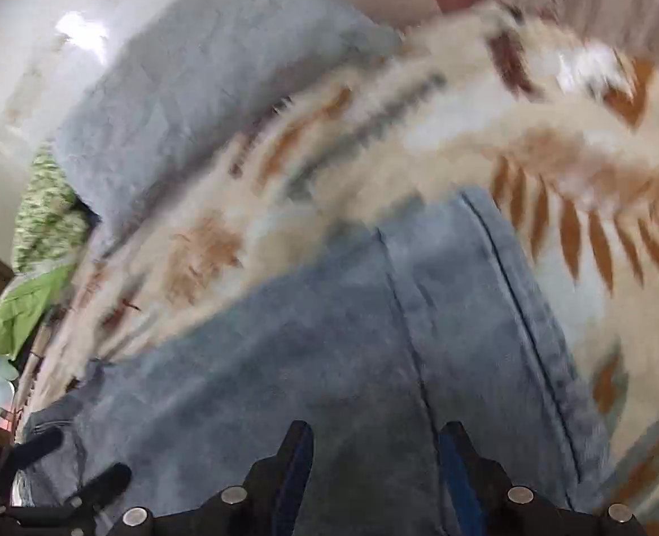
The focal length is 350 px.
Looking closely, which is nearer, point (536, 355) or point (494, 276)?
point (536, 355)

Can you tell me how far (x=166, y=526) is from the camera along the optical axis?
0.201 feet

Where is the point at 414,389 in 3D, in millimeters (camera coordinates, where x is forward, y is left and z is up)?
(137, -36, -51)

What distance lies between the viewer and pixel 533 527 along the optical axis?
0.159 feet

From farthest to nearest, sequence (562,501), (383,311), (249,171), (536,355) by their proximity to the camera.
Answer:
(249,171) → (383,311) → (536,355) → (562,501)

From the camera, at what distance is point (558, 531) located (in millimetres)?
45

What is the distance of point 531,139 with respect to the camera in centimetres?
21.1

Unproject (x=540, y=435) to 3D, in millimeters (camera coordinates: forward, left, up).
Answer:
(99, -78, -59)

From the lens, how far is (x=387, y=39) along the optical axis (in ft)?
1.49

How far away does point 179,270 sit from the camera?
362mm

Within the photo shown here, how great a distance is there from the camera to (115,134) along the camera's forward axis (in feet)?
1.70

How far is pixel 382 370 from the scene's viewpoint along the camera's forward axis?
0.15m

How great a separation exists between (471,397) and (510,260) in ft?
0.21

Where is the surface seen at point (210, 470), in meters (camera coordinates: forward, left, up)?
(0.167, 0.073, -0.112)

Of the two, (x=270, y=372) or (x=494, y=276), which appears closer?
(x=494, y=276)

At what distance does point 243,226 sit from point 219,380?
183 millimetres

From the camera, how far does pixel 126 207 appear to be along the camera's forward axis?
1.715 feet

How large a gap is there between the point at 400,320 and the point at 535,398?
7.1 cm

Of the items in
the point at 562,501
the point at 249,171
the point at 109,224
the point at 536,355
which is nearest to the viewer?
the point at 562,501

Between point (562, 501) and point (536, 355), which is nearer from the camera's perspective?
point (562, 501)

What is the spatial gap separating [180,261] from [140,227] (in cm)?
25.8

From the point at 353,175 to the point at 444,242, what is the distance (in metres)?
0.14

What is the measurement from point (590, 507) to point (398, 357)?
0.352 feet
